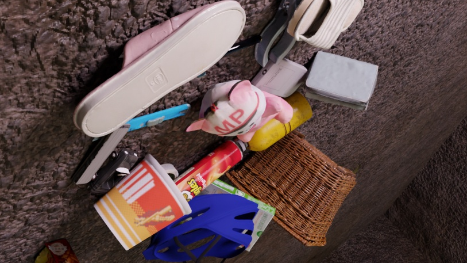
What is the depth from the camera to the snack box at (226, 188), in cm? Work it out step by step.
Edges: (214, 181), (259, 237)
True size across the view ≈ 15.7 cm
Apparent size = √((259 - 214)² + (237 - 181)²) = 72 px
Focal length ≈ 530 px
Depth = focal length × true size / apparent size = 530 × 15.7 / 72 = 115.6 cm
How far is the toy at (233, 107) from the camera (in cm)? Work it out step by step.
Edges: (201, 102), (290, 119)
True size across the view ≈ 15.9 cm
Apparent size = √((290 - 201)² + (119 - 102)²) = 91 px
Depth = focal length × true size / apparent size = 530 × 15.9 / 91 = 92.6 cm
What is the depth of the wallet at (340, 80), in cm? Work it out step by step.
Edges: (307, 73), (374, 89)
True size across the view ≈ 13.5 cm
Apparent size = √((374 - 307)² + (89 - 73)²) = 69 px
Depth = focal length × true size / apparent size = 530 × 13.5 / 69 = 103.7 cm
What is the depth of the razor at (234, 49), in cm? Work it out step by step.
Edges: (197, 76), (261, 37)
True size across the view ≈ 11.7 cm
Apparent size = √((261 - 197)² + (76 - 37)²) = 75 px
Depth = focal length × true size / apparent size = 530 × 11.7 / 75 = 82.7 cm
